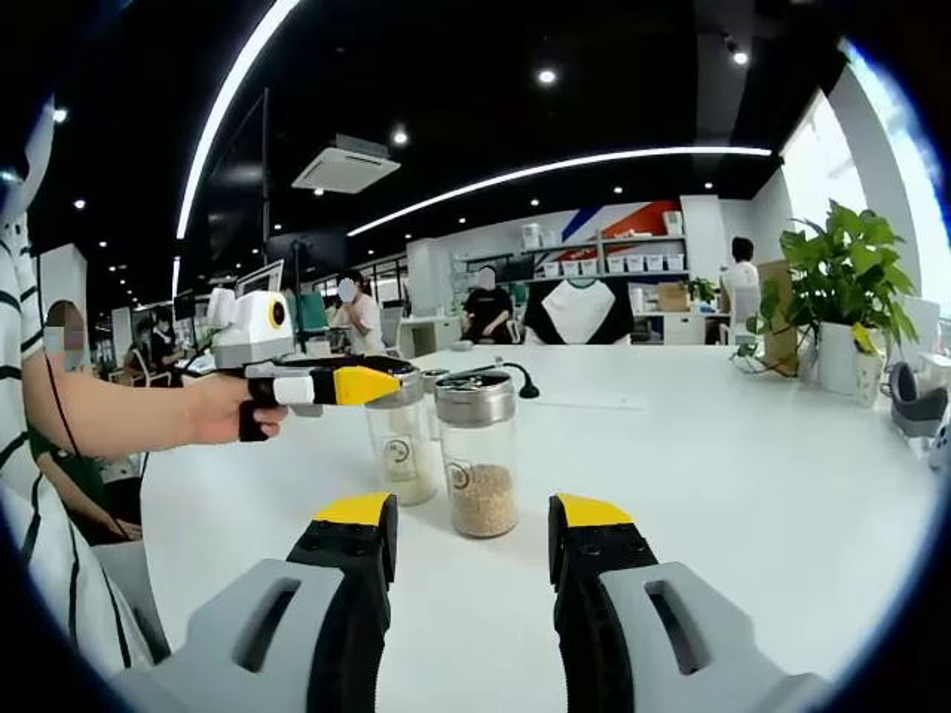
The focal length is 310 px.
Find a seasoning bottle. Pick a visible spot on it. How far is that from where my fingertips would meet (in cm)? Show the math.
Where the fingertips would meet: pixel (498, 483), depth ≈ 12.8 cm
Seasoning bottle: pixel (473, 401), depth ≈ 18.9 cm
Ahead = object depth - fingertip depth = 18.9 - 12.8 = 6.1 cm
Right of the fingertips ≈ -1.1 cm
Down from the fingertips ≈ -2.7 cm
Total distance = sqrt(ahead^2 + right^2 + down^2) = sqrt(6.1^2 + (-1.1)^2 + (-2.7)^2) = 6.8 cm
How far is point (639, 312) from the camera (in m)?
2.89
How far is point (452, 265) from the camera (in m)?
5.84
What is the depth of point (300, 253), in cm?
180.1
